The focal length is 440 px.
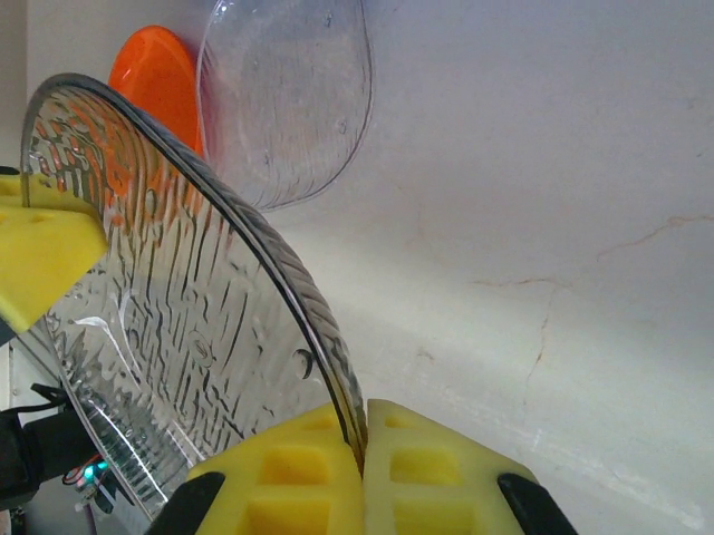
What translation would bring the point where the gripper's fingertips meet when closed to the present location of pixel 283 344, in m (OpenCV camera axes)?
(-0.019, -0.014, 0.017)

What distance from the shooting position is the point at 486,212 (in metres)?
0.203

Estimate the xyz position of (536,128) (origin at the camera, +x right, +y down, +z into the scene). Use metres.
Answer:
(0.078, -0.060, 0.187)

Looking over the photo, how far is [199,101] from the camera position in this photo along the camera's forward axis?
303 mm

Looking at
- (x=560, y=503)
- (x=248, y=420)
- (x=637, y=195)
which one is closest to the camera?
(x=248, y=420)

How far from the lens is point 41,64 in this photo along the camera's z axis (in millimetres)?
513

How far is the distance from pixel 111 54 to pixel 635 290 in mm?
465

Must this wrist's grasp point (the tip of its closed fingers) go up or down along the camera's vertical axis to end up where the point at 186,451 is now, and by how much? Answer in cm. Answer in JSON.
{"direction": "down", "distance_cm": 3.5}

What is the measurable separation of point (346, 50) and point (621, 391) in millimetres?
216

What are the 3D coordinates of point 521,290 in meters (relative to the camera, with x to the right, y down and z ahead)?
(0.075, 0.010, 0.196)

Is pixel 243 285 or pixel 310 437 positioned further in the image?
pixel 243 285

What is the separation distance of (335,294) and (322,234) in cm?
3.7

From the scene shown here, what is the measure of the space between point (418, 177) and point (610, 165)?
3.39 inches

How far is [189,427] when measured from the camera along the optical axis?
0.511 feet

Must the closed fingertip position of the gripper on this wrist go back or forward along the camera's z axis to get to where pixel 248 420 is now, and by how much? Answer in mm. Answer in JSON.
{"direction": "forward", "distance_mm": 37}

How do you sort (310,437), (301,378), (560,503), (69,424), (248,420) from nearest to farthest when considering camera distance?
(310,437) < (301,378) < (248,420) < (560,503) < (69,424)

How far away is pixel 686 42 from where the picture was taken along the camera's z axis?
154 mm

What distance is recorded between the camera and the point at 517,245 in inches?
7.72

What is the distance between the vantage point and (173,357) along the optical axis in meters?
0.149

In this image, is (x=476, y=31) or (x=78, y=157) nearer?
(x=78, y=157)

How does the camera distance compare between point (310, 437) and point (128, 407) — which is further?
point (128, 407)

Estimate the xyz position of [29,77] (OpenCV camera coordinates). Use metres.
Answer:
(-0.404, -0.236, 0.539)

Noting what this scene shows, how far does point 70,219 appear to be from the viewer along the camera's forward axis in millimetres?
139

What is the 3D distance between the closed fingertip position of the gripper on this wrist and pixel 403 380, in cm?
15.0

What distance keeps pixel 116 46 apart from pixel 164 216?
0.372 meters

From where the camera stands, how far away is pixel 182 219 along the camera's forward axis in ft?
0.401

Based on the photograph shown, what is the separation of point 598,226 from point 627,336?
45mm
